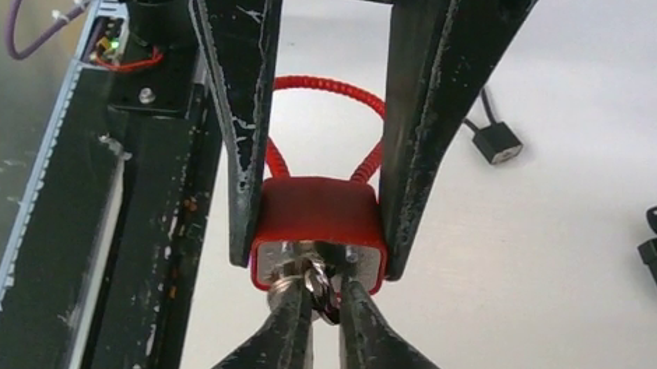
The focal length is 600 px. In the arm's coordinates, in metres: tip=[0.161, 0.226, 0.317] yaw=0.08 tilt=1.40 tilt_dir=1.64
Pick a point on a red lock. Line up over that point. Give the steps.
Red lock: pixel (320, 211)
Going straight down, the gripper lands at: (325, 295)
Gap right in the picture ≈ -0.001 m
Gap up in the picture ≈ 0.019 m
Picture right, in the arm's axes = (cos(yaw), sin(yaw)) = (cos(0.08), sin(0.08)) = (0.997, 0.080)
Picture up, in the arm's axes = (-sin(yaw), cos(yaw)) = (-0.080, 0.997)
Move = gap right * picture right + gap up * picture up = -0.001 * (0.997, 0.080) + 0.019 * (-0.080, 0.997) = (-0.003, 0.019) m
New position = tip + move = (0.161, 0.226) + (-0.003, 0.019) = (0.158, 0.245) m
Length of the move = sqrt((-0.003)^2 + 0.019^2) = 0.019 m
Lined up before moving (within 0.02 m)? 0.019 < 0.02, so yes
